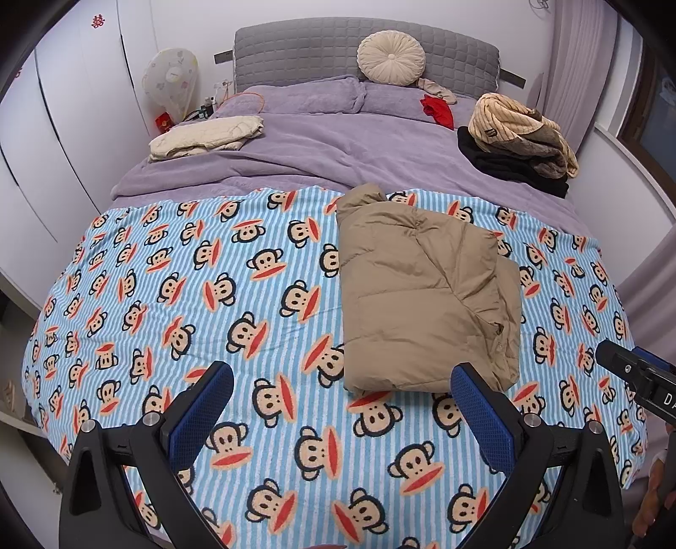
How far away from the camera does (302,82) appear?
118.8 centimetres

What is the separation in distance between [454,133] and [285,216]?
783 mm

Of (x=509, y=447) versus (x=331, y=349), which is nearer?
(x=509, y=447)

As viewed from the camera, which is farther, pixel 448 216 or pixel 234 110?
pixel 234 110

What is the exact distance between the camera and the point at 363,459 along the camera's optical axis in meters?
0.32

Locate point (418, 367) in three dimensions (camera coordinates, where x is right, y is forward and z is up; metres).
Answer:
(0.095, 0.299, -0.096)

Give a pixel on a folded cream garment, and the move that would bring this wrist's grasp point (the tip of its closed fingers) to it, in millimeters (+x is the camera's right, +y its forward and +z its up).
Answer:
(203, 137), offset (-486, 587, 570)

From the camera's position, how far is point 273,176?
0.68 m

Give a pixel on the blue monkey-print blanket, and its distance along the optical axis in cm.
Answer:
[211,296], 46.0 cm

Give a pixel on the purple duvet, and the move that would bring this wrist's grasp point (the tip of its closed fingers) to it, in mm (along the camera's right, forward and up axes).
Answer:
[296,148], offset (-140, 602, 479)

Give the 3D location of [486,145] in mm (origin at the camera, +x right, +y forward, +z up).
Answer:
(499, 690, 490)

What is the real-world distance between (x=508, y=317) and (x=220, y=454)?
490 mm

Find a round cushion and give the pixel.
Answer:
(391, 57)

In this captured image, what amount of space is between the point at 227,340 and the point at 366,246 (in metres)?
0.28

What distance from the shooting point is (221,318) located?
437 millimetres

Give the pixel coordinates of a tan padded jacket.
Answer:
(427,292)

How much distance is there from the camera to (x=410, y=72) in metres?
1.01

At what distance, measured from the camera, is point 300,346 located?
42.0cm

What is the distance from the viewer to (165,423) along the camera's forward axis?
0.212 ft

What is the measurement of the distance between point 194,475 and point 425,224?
54.4 cm

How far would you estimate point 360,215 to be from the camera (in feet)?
1.41

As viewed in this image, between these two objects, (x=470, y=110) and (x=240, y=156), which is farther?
(x=470, y=110)
